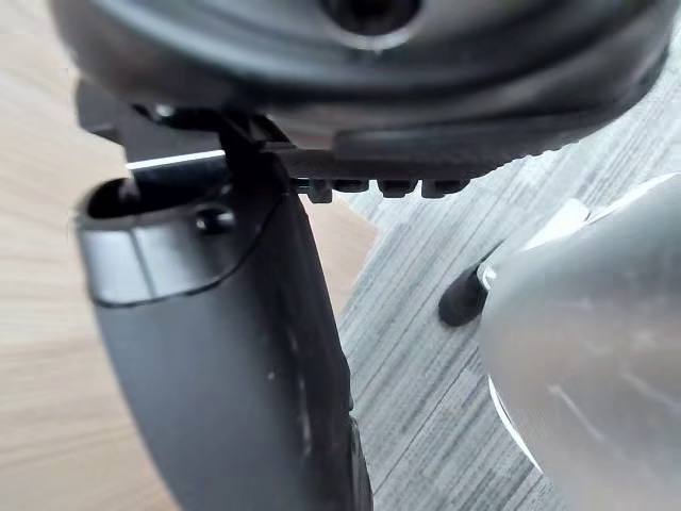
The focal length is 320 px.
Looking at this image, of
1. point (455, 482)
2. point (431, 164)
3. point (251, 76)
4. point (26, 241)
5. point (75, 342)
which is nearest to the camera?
point (251, 76)

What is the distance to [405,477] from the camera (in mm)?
567

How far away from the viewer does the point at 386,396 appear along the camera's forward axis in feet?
1.948

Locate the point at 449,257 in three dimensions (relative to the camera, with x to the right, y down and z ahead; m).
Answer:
(0.186, -0.007, 0.584)

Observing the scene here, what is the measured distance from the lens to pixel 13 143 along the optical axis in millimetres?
143

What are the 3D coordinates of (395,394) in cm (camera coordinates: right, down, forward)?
(8.7, 24.4, 58.9)

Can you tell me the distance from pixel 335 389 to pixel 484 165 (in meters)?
0.058

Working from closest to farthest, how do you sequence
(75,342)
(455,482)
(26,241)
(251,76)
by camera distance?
(251,76), (26,241), (75,342), (455,482)

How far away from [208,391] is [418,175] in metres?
0.060

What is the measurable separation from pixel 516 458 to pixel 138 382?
2.072ft

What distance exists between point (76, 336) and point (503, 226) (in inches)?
22.90

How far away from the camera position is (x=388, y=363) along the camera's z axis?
23.59 inches

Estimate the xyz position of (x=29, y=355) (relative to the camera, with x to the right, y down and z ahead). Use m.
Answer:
(-0.196, 0.058, 0.194)

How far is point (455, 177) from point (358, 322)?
0.569m

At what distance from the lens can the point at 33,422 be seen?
0.705 feet

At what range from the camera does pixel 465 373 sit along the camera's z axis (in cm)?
55.3

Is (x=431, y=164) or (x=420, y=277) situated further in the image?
(x=420, y=277)

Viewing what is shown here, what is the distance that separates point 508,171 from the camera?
567mm

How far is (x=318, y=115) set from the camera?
0.049 metres

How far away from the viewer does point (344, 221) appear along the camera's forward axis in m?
0.493

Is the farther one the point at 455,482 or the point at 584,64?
the point at 455,482

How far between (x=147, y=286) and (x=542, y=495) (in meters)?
0.670

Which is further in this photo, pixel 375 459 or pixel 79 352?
pixel 375 459
